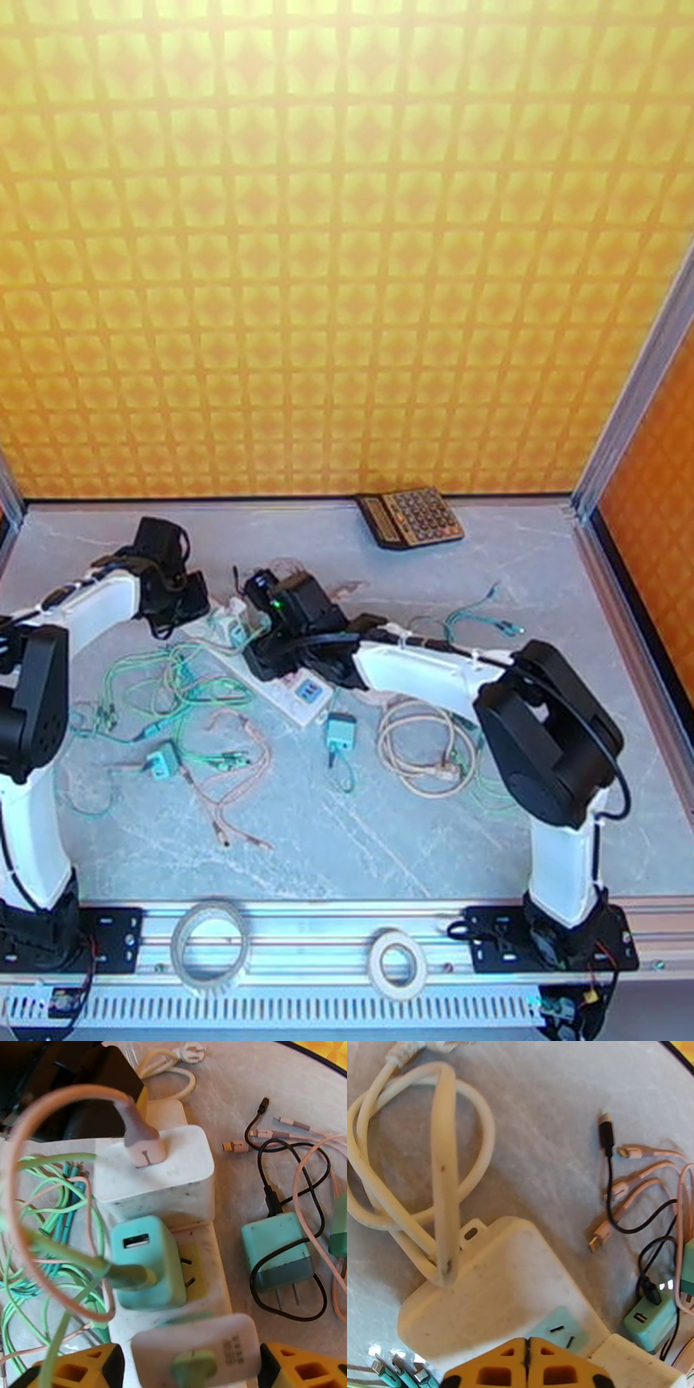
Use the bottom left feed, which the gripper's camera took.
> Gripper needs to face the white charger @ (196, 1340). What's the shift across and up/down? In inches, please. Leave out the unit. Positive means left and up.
(0.0, 0.3)
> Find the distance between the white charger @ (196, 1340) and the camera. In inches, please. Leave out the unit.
3.3
